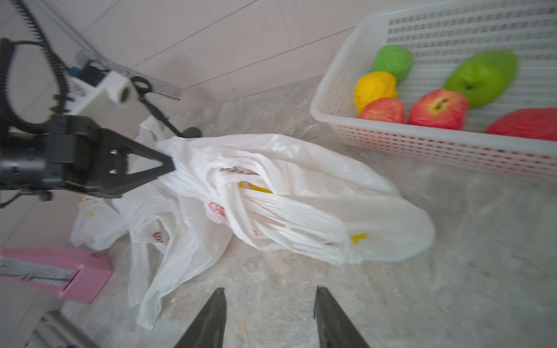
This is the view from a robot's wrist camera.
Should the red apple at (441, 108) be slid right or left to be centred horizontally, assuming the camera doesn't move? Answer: left
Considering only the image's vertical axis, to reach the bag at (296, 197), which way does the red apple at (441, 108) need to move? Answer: down
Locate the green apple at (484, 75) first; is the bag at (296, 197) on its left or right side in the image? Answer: left
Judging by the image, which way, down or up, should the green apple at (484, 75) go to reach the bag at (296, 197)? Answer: down
